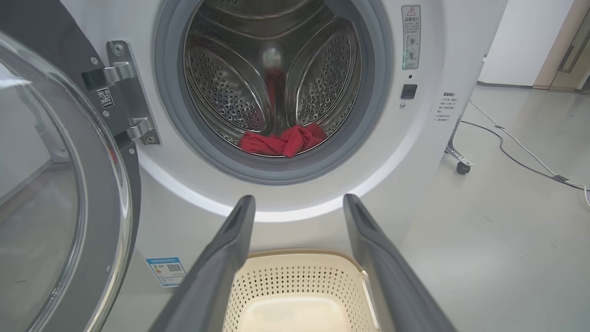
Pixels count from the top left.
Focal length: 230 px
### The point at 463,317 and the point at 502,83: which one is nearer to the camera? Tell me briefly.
The point at 463,317.

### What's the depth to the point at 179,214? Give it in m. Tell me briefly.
About 0.367 metres from the camera.

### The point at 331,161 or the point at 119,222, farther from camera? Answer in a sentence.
The point at 331,161 lies farther out.

